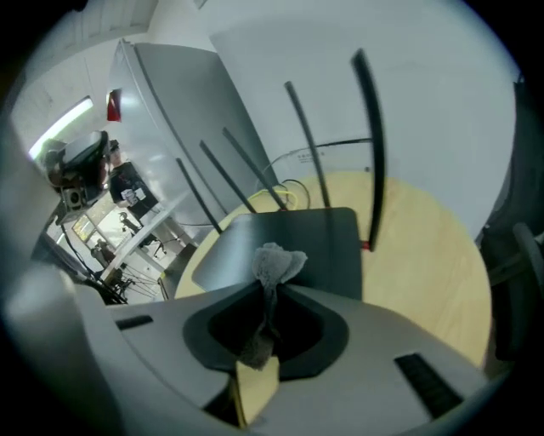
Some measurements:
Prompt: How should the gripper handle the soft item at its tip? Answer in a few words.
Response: Pinch it firmly so it doesn't slip.

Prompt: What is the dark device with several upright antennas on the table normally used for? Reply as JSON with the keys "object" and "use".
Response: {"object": "wireless router", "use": "providing a Wi-Fi network connection"}

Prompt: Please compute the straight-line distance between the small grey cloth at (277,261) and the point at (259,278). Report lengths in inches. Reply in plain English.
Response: roughly 0.8 in

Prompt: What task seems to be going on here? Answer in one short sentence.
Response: The gripper seems to be using a grey cloth to wipe a device with antennas.

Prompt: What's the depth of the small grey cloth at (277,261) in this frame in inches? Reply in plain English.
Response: Looks like 4.1 in.

